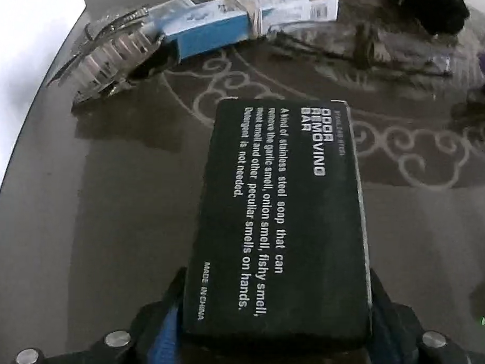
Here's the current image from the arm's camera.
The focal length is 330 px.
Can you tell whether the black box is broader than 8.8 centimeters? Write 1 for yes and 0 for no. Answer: 0
